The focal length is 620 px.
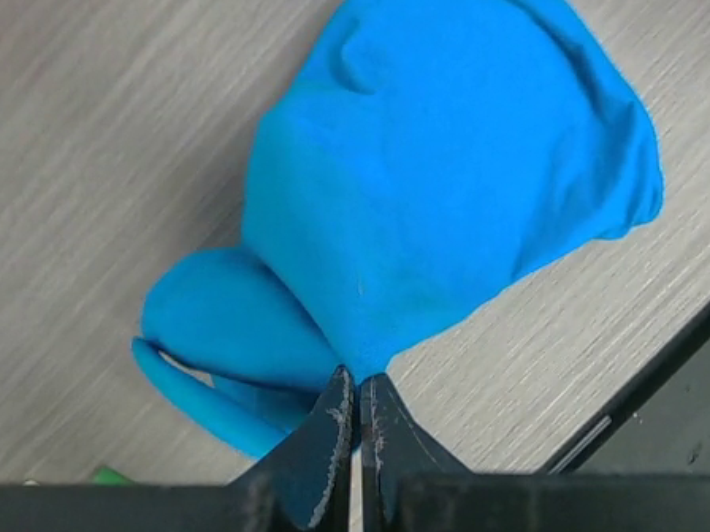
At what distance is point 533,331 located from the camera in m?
0.420

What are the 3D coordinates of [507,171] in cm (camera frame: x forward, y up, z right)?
(37.8, 5.7, 9.3)

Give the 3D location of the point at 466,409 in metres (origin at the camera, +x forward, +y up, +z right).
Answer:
(0.424, -0.099, 0.077)

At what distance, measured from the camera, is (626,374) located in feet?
1.404

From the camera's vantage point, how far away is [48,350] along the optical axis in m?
0.403

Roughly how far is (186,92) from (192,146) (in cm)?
3.2

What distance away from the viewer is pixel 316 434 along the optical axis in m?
0.100

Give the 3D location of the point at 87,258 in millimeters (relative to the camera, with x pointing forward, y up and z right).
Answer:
(397, 4, -168)

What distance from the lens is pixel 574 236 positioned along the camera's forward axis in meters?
0.377

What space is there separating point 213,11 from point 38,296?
207 millimetres

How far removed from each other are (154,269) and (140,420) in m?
0.102

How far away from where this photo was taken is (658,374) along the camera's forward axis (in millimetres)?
429

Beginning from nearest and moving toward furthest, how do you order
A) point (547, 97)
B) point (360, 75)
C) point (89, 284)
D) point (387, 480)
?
1. point (387, 480)
2. point (360, 75)
3. point (547, 97)
4. point (89, 284)

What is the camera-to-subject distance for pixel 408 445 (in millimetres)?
94

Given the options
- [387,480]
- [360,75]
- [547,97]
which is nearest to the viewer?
[387,480]

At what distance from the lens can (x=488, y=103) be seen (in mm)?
370

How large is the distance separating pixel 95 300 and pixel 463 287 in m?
0.232

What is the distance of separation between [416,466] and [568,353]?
36.6 centimetres

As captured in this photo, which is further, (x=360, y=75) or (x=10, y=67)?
(x=10, y=67)

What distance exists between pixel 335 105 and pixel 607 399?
0.906ft

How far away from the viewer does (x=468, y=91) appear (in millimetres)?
367

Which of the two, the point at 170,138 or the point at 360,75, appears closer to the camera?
the point at 360,75
